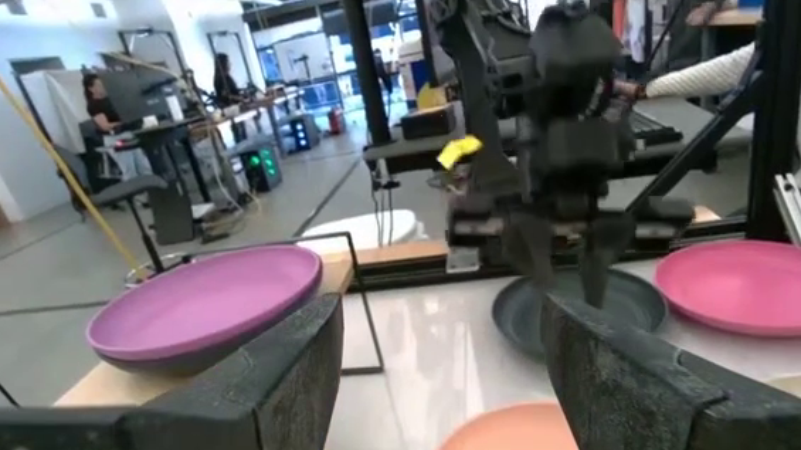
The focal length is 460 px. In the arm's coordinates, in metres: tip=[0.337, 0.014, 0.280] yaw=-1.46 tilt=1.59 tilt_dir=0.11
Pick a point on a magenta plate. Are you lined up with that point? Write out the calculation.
Magenta plate: pixel (219, 298)
Spot straight below the gripper: below the image
Offset right in the image ≈ -0.205 m
Offset up in the image ≈ 0.289 m
Image right, in the arm's axes = (cos(yaw), sin(yaw)) = (cos(-1.46), sin(-1.46)) = (0.111, -0.994)
Image up, in the arm's axes = (-sin(yaw), cos(yaw)) = (0.994, 0.111)
Move = offset right · image right + offset up · image up = -0.205 · (0.111, -0.994) + 0.289 · (0.994, 0.111) = (0.265, 0.236) m
New position = tip + move = (0.337, 0.014) + (0.265, 0.236) = (0.602, 0.250) m
Length of the move = √(0.265² + 0.236²) = 0.355 m
Lined up (within 0.02 m)? 0.355 ≥ 0.02, so no
